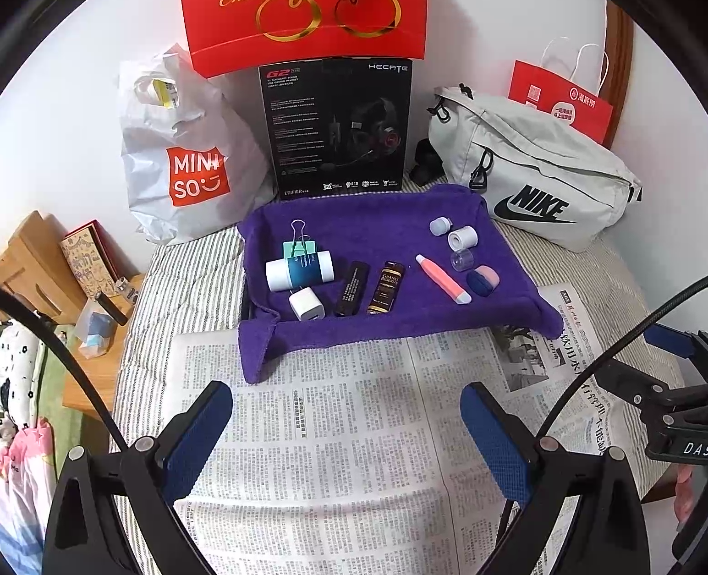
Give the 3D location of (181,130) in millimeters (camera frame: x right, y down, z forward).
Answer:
(-185, -175, 229)

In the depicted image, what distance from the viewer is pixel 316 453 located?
8.50 inches

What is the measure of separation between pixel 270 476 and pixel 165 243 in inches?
15.34

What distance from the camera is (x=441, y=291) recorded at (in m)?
0.325

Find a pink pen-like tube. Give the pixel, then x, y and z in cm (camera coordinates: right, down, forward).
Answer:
[442, 279], at (10.5, -1.0, 32.3)

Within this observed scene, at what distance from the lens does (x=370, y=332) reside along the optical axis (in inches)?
10.87

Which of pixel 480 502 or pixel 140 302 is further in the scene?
pixel 140 302

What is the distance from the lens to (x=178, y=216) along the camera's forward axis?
343 millimetres

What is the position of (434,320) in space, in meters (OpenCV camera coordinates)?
(0.081, 0.033, 0.274)

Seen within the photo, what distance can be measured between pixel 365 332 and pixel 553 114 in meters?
0.514

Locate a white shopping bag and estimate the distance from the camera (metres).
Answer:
(185,155), 0.288 metres

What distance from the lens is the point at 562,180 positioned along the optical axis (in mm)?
320

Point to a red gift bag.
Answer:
(304,22)

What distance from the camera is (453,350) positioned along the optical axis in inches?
11.11

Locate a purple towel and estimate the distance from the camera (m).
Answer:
(378, 220), 0.401 m

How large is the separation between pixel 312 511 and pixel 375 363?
0.156m

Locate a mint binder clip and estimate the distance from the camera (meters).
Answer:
[299, 243], 0.350 meters

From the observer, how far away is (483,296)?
319mm

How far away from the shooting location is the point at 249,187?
1.269 ft

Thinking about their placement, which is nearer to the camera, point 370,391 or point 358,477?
point 358,477

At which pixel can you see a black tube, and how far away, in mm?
(351, 288), 315 mm

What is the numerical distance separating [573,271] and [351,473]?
43.9 cm

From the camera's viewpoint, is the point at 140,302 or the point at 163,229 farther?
the point at 163,229
